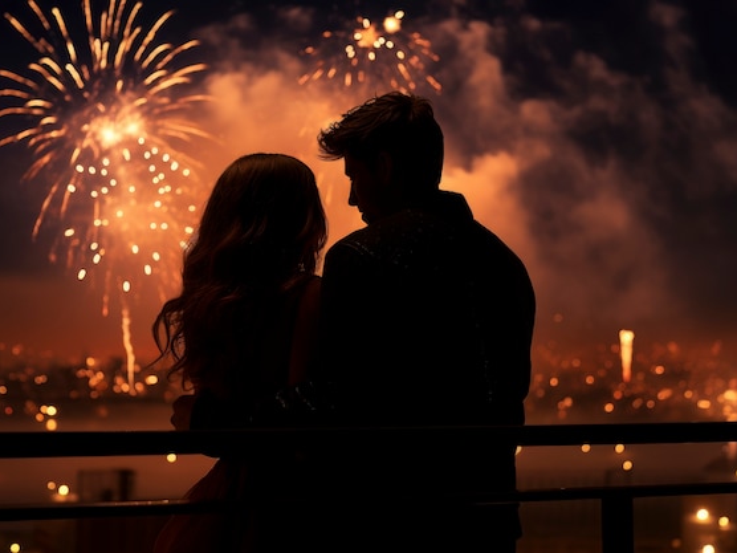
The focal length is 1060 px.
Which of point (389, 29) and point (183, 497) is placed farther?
point (389, 29)

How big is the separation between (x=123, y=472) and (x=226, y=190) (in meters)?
2.88

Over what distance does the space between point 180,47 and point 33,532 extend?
5503 cm

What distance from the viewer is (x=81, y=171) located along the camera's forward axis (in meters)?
14.6

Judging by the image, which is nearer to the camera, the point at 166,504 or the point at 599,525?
the point at 166,504

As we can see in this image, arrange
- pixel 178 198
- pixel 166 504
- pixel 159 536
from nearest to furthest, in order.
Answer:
pixel 166 504, pixel 159 536, pixel 178 198

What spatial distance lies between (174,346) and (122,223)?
544 inches

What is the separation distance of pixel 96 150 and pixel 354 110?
1451cm

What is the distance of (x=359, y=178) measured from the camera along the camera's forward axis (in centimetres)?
214

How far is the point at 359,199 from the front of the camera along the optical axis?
2.15 m

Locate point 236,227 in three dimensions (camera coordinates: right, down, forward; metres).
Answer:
(-0.28, -0.10, 2.24)

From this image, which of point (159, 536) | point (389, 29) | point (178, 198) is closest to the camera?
point (159, 536)

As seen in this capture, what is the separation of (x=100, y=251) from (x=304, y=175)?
12.2 meters

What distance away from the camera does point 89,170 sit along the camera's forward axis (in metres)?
14.5

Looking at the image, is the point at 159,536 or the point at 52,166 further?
the point at 52,166

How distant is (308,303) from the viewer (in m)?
2.17

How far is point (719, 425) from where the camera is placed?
2393 mm

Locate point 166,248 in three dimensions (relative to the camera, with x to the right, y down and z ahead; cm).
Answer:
(-310, -43, 1618)

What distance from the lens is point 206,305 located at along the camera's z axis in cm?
215

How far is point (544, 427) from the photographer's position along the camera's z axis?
209 centimetres

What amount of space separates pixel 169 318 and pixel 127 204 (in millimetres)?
14518

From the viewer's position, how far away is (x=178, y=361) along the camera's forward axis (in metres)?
2.18

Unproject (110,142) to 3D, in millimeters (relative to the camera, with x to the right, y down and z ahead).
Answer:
(-4098, -2128, 16792)
